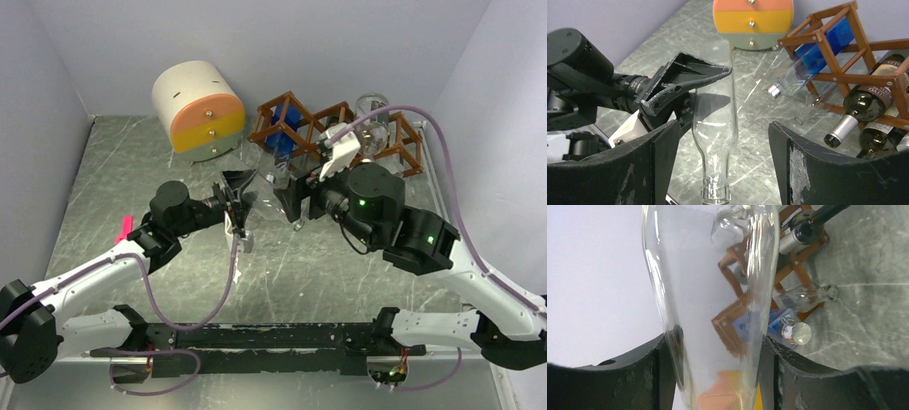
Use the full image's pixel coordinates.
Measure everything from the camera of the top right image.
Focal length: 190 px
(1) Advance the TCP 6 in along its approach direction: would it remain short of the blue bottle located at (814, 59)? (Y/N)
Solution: Y
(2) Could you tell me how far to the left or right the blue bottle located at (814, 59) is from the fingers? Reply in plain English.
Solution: The left/right displacement of the blue bottle located at (814, 59) relative to the tool tip is 19.9 cm to the right.
